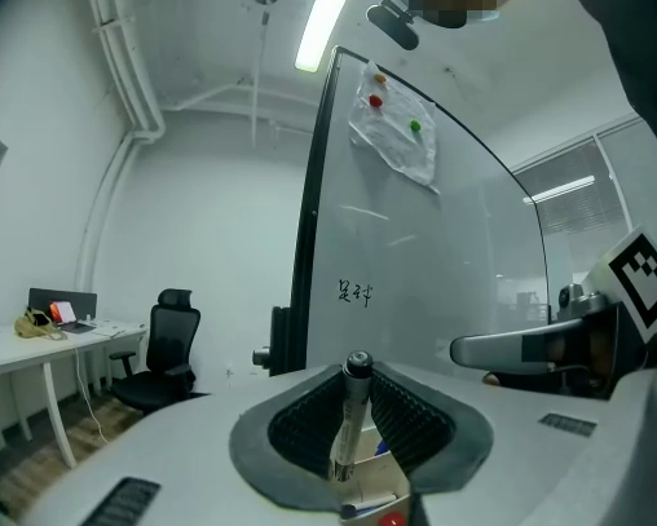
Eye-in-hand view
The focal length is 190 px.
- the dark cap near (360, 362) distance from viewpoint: 9.6 cm
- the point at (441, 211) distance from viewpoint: 32.6 cm
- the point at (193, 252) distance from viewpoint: 179.3 cm
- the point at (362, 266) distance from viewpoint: 24.8 cm
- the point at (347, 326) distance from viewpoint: 22.8 cm
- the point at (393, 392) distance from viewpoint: 7.6 cm
